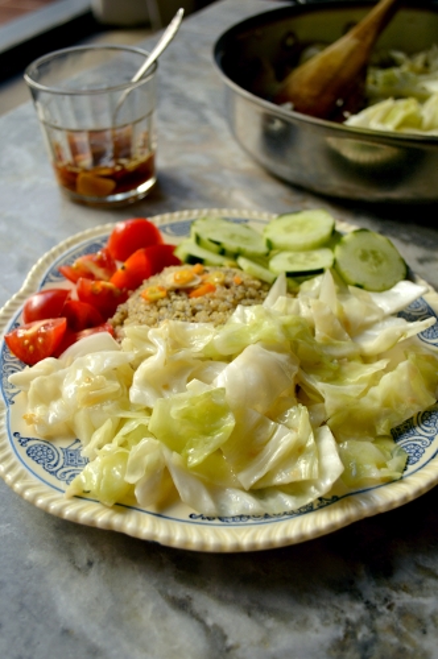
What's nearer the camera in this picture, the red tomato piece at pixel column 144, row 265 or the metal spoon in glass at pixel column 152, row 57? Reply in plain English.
The nearer one is the red tomato piece.
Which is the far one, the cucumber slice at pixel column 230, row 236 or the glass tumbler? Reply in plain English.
The glass tumbler, by depth.
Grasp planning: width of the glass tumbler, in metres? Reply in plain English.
The glass tumbler: about 0.073 metres.
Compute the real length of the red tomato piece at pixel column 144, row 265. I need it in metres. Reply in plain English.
Best guess, 0.038 metres.
